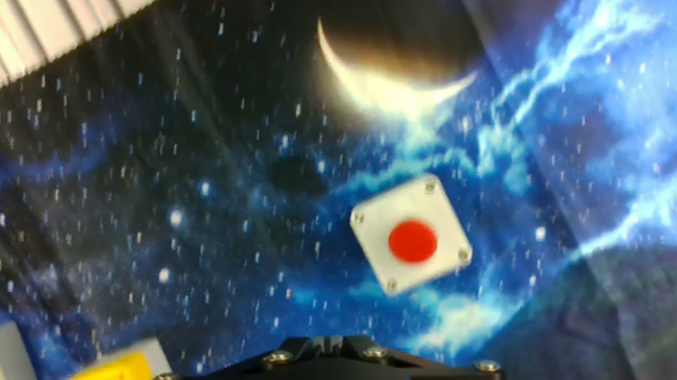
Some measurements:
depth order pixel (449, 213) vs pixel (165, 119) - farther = pixel (165, 119)
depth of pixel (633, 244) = 47 centimetres
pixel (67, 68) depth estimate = 48 centimetres
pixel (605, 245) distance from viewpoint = 47 centimetres
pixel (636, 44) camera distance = 45 centimetres
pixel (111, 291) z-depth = 49 centimetres
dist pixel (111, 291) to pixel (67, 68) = 20 centimetres
